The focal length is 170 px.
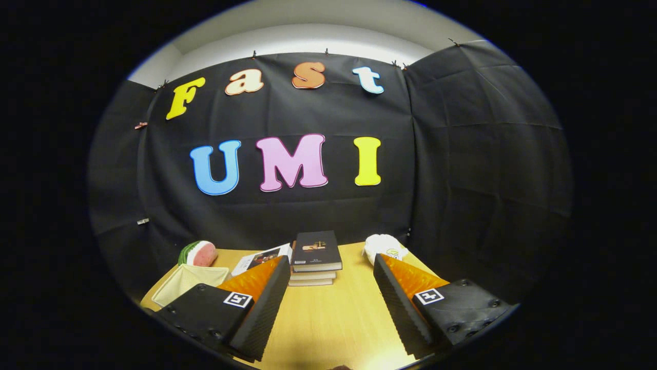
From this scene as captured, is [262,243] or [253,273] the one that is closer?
[253,273]

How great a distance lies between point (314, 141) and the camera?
882 mm

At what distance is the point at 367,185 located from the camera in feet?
3.26

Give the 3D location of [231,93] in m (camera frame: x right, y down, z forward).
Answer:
(-0.615, -0.680, 0.712)

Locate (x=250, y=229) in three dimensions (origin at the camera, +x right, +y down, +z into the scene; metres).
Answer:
(-0.477, 0.255, 0.872)

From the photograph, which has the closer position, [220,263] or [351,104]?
[220,263]

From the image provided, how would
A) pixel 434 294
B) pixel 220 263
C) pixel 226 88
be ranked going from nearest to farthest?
1. pixel 434 294
2. pixel 220 263
3. pixel 226 88

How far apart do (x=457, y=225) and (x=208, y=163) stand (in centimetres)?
146.2

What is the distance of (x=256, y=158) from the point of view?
82.4 cm

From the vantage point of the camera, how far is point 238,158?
798 millimetres

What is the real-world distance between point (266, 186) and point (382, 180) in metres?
0.68

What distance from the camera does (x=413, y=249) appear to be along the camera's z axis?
1084 millimetres

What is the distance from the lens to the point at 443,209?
2.770 feet

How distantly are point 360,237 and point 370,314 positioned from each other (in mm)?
700

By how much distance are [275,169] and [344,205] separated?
45.3 cm

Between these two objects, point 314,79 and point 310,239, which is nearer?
point 310,239

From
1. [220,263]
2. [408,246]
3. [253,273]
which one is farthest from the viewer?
[408,246]

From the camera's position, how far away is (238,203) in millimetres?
838

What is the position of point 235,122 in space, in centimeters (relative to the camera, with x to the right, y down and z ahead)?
(-54.5, -44.4, 75.6)

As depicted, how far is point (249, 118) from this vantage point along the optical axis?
0.77 metres

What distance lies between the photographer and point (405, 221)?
110.2 cm

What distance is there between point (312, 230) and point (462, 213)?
2.858ft

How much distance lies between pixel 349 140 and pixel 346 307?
0.91 meters
